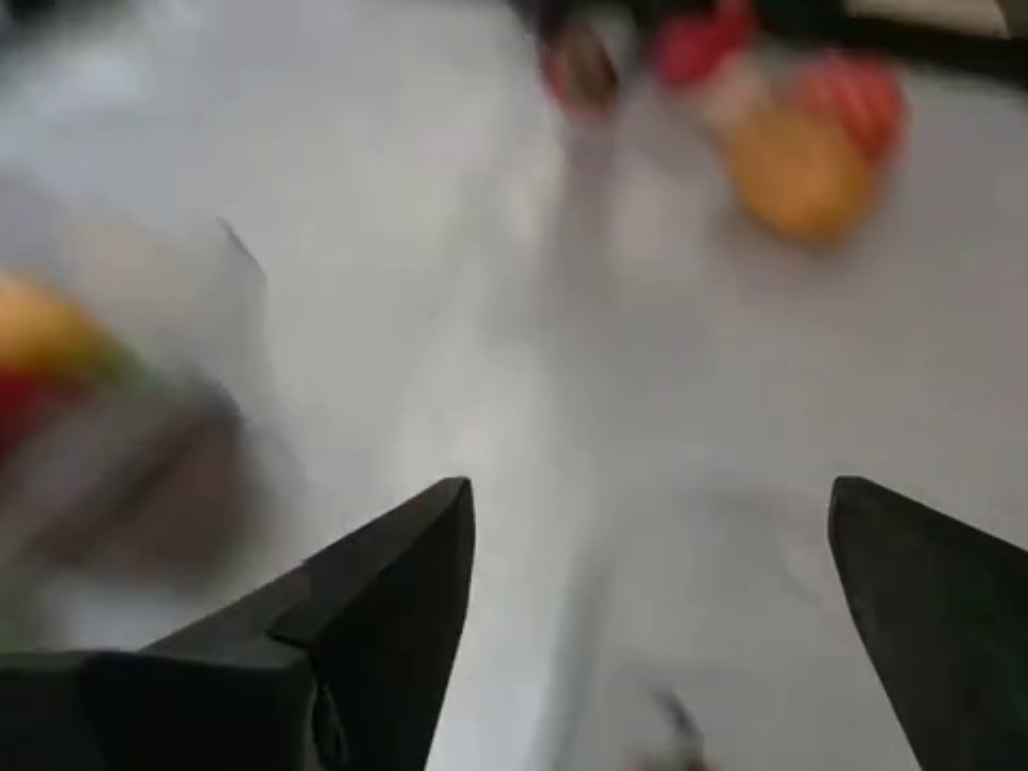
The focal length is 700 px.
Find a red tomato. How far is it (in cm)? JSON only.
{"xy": [847, 86], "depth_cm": 42.5}
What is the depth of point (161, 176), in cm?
40.2
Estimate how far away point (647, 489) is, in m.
0.30
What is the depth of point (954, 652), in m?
0.07
